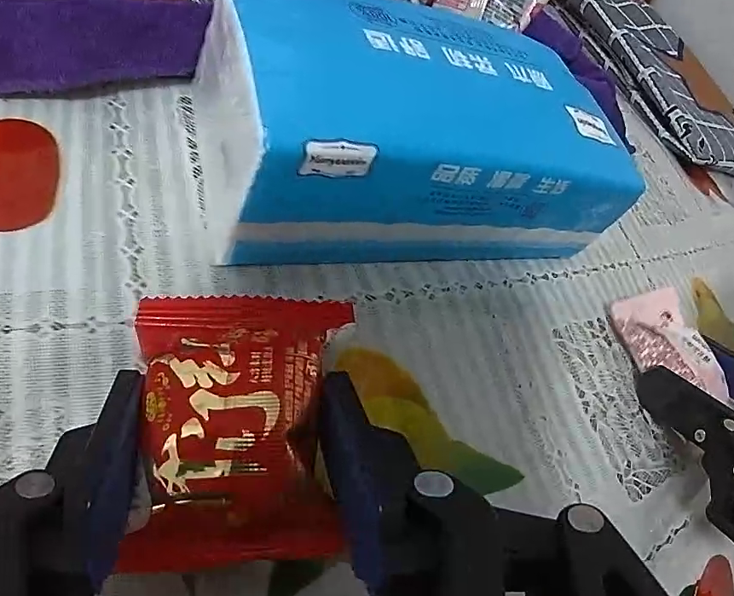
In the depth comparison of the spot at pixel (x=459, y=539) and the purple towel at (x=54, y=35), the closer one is the spot at pixel (x=459, y=539).
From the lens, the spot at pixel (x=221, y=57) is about 5.6 inches away.
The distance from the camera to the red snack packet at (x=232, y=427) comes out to 4.0 inches.
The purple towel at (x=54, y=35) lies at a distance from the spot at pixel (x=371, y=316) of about 5.7 inches.
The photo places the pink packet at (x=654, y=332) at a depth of 8.6 inches.
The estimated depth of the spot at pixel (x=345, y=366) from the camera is 6.0 inches.
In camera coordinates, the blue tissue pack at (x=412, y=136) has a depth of 5.1 inches.
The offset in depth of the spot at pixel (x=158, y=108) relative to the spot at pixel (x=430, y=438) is 1.0 inches.
